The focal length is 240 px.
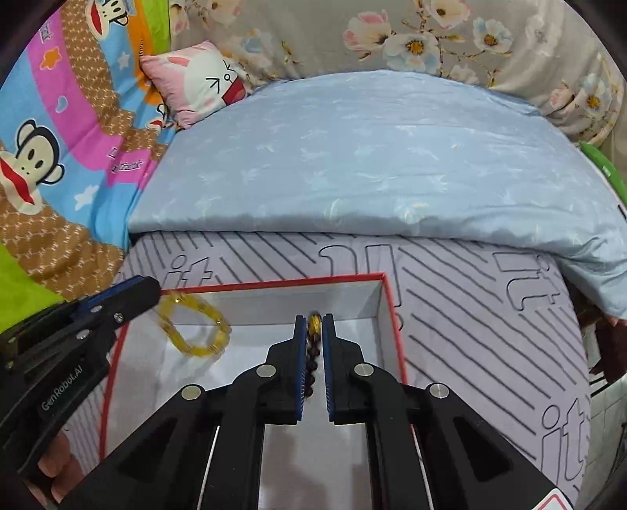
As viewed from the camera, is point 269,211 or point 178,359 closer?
point 178,359

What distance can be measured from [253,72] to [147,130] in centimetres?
54.3

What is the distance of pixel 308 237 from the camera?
0.28 m

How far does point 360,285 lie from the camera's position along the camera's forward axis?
176 mm

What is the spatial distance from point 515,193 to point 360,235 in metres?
0.25

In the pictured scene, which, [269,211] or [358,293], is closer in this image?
[358,293]

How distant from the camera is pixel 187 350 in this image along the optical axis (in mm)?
207

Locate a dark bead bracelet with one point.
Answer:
(312, 353)

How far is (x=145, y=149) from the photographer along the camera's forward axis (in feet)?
1.41

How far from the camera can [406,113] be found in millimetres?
444

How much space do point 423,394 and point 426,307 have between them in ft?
0.53

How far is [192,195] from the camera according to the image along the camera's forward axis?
332 mm

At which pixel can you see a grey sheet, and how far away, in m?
[470,314], 0.193 m

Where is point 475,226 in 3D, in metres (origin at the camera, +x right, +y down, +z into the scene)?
(0.179, -0.042, 0.226)

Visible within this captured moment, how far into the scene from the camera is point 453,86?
1.905 feet

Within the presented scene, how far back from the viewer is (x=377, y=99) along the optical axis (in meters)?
0.53

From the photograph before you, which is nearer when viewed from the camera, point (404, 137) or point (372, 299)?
point (372, 299)

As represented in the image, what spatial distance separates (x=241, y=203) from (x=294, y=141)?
0.17 m

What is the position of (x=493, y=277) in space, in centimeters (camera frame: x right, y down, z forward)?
(19.3, 1.4, 21.0)
